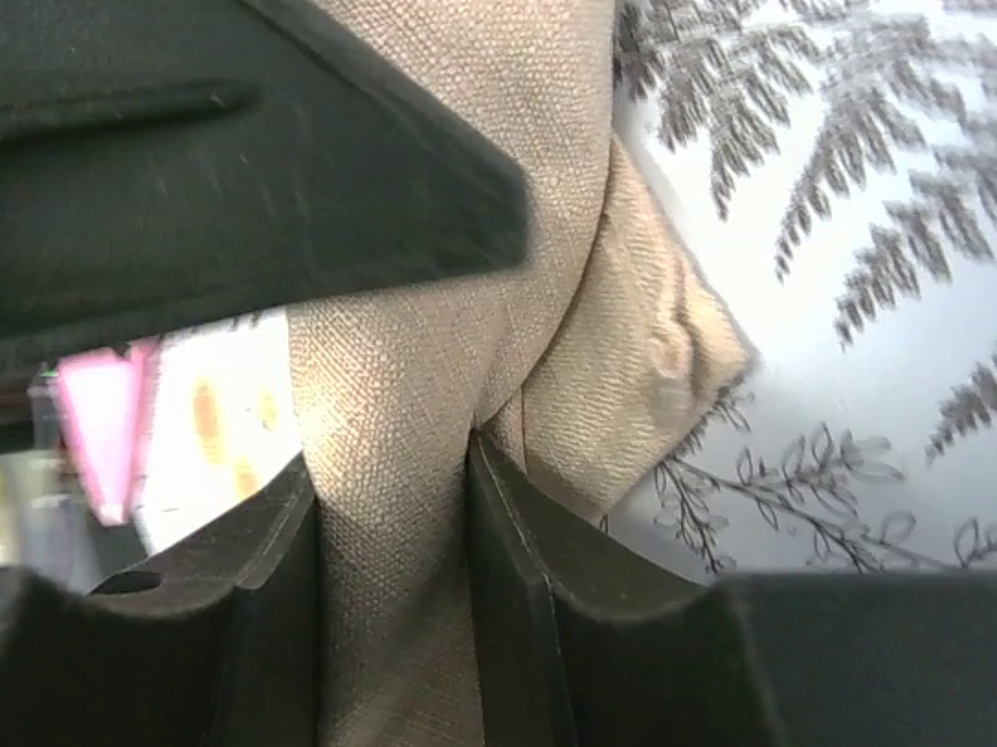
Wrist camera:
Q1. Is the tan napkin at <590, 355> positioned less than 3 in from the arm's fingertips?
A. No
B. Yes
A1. B

